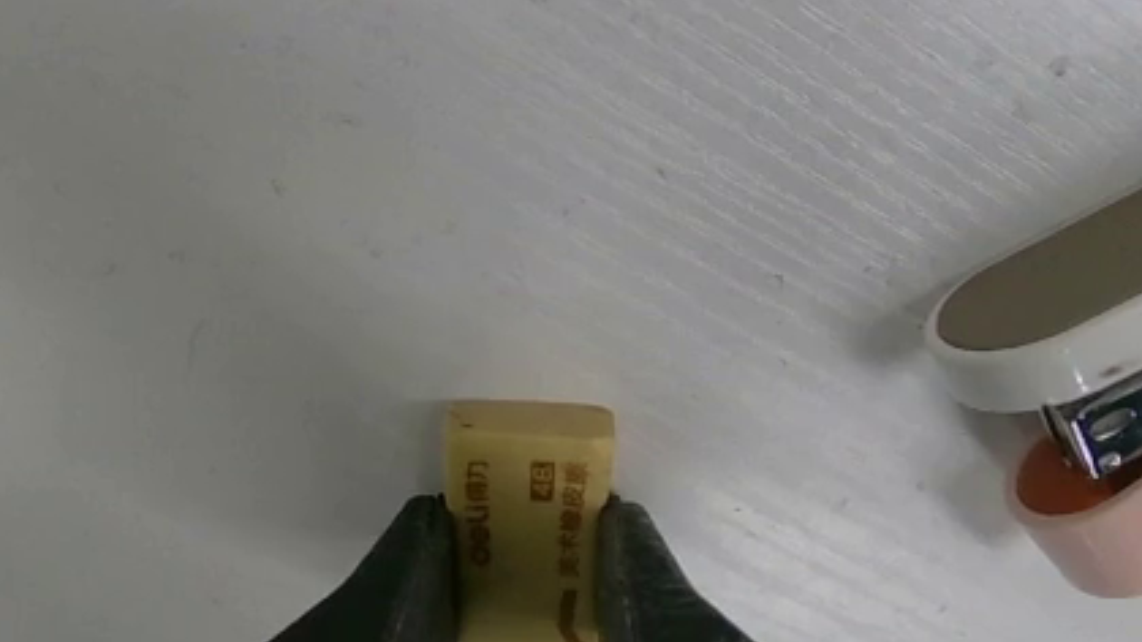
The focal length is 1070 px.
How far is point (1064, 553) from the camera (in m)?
0.133
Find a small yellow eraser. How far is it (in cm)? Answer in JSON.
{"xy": [526, 463], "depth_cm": 13.8}
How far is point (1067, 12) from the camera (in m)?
0.125
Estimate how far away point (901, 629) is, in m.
0.158
